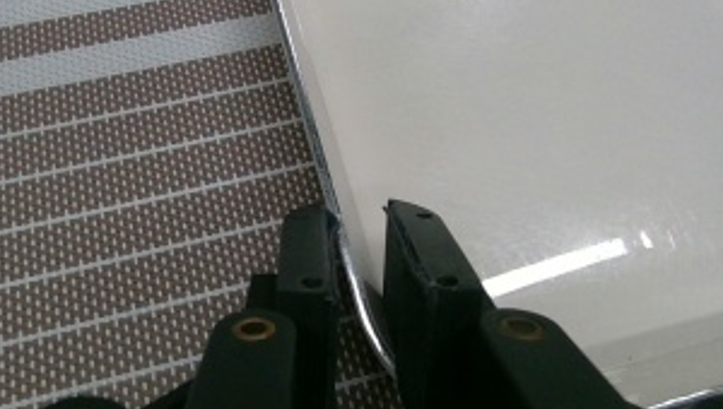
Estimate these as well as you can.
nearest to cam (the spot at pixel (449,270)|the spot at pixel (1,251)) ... spot at pixel (449,270)
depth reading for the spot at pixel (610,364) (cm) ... 10.1
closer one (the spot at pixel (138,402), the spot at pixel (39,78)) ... spot at pixel (138,402)
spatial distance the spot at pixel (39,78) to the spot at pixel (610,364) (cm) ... 14.5
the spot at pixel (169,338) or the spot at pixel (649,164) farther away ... spot at pixel (649,164)
